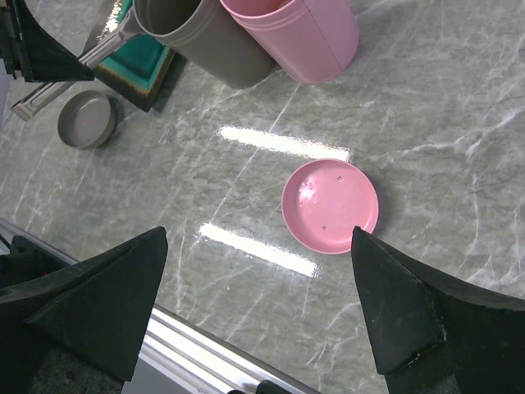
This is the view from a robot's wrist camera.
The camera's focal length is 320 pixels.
Operator: Is the closest approach of the TCP's axis to the pink lunch box cylinder within 0.02 m? (yes/no)
Robot: No
Operator: Side offset from my fingertips to the pink lid @ (x=329, y=197)?
Robot: Something like 0.077 m to the right.
Operator: Compute the distance along the gripper's forward axis from the finger tips to the pink lunch box cylinder.
Robot: About 0.238 m.
Operator: Moving forward 0.4 m along where it's aimed, does the hand stay short of the pink lid @ (x=329, y=197)? (yes/no)
Robot: No
